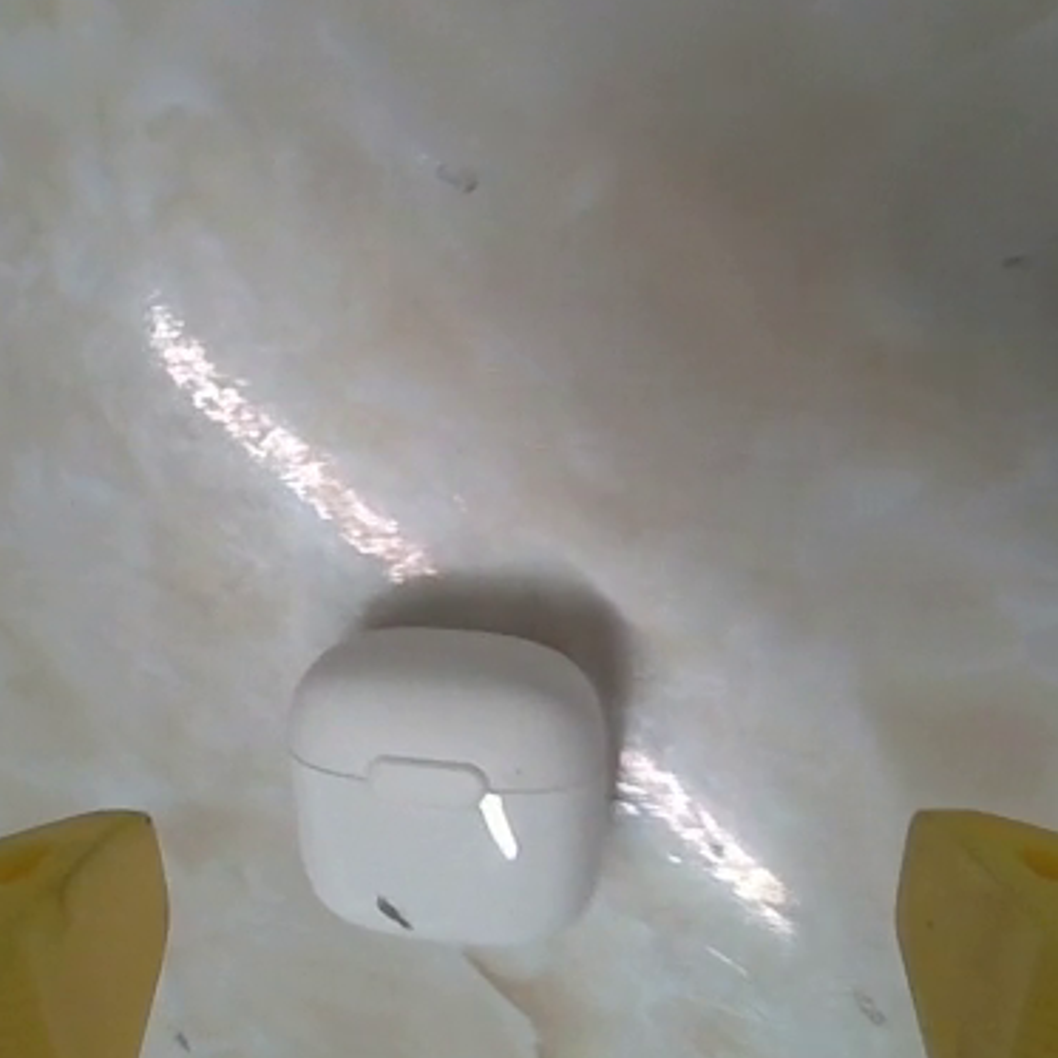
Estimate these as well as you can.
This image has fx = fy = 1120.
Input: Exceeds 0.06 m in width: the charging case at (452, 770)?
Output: No.
